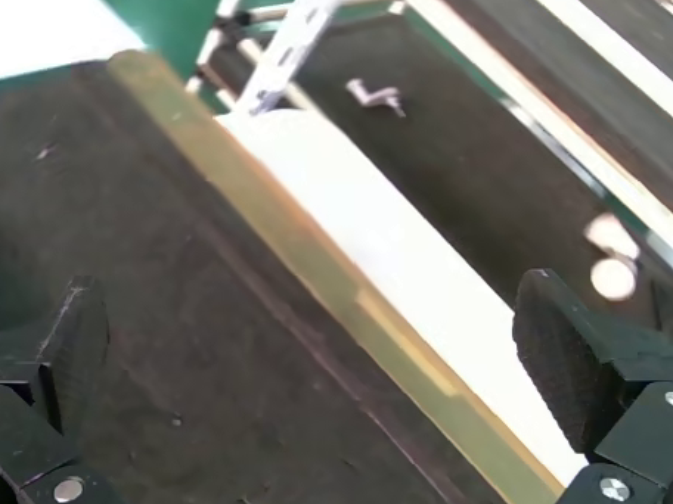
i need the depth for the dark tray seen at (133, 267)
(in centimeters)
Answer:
About 29.9 centimeters from the camera.
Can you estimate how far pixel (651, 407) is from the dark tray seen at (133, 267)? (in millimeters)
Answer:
243 millimeters or so.
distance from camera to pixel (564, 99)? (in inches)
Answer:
33.0 inches, roughly.
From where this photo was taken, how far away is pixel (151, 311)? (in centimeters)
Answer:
Its depth is about 29.1 centimeters.
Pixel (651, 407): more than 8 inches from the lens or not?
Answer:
No.
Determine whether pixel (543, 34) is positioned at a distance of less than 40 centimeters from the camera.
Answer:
No.
